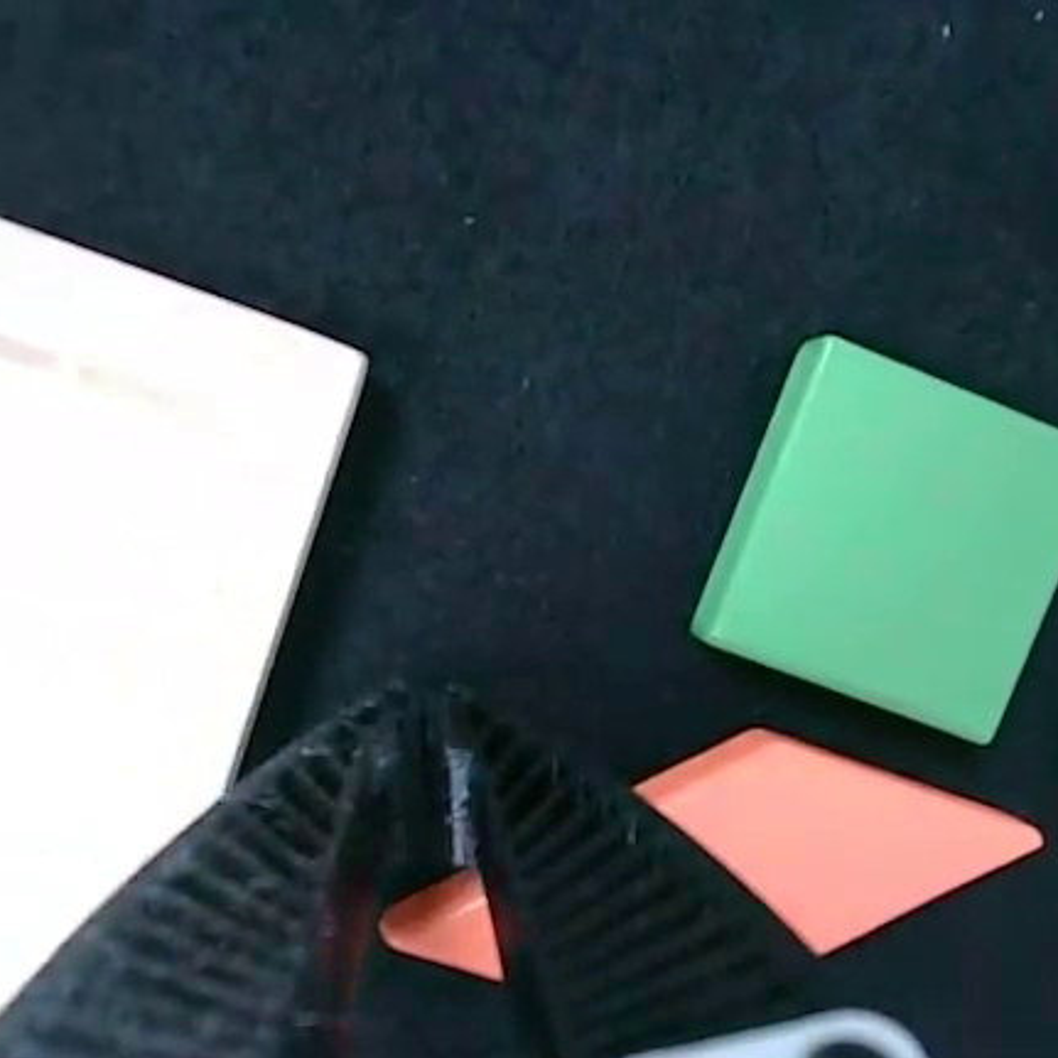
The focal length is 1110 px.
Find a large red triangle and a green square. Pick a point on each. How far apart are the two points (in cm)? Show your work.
Large red triangle: at (843, 845), depth ≈ 12.6 cm
Green square: at (909, 514), depth ≈ 12.2 cm
Gap across the image ≈ 3.8 cm
Depth gap = 12.6 - 12.2 = 0.4 cm
Straight-line distance = √(gap across the image² + depth gap²) = √(3.8² + 0.4²) = 3.8 cm
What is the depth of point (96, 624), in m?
0.123
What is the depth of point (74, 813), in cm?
12.5
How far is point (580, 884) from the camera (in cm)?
9.9
